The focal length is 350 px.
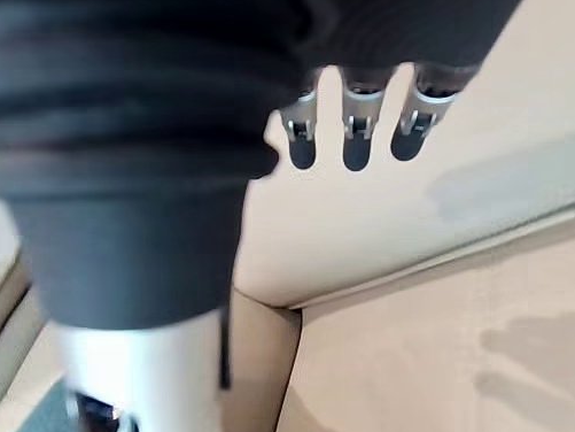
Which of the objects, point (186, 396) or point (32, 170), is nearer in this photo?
point (32, 170)

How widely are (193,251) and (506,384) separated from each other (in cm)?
19.9

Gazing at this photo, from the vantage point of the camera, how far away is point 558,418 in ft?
0.47

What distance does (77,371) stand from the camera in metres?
0.07

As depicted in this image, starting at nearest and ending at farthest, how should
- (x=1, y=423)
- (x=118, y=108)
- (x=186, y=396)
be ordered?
(x=118, y=108) < (x=186, y=396) < (x=1, y=423)

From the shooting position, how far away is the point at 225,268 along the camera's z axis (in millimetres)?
71

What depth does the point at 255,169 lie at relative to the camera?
0.06 m

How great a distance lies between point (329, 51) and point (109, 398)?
3.12 inches

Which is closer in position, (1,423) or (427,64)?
(427,64)

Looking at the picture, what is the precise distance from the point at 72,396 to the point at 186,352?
28 mm

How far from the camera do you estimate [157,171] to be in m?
0.05

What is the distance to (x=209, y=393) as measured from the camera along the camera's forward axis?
7.5 cm

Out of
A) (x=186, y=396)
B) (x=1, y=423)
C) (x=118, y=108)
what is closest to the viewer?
(x=118, y=108)

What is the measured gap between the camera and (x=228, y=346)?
86mm

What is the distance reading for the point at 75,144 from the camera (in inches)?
1.95

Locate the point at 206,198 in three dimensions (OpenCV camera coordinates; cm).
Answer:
(-1.4, -0.3, 5.9)

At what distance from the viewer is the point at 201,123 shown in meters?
0.05

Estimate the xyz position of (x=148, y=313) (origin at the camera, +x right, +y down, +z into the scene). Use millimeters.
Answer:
(-25, 17, 60)

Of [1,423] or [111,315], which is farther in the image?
[1,423]

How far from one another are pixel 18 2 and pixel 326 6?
0.132 feet

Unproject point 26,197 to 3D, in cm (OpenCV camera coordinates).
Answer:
(-3.8, -0.3, 5.2)

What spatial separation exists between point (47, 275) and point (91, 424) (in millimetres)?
34
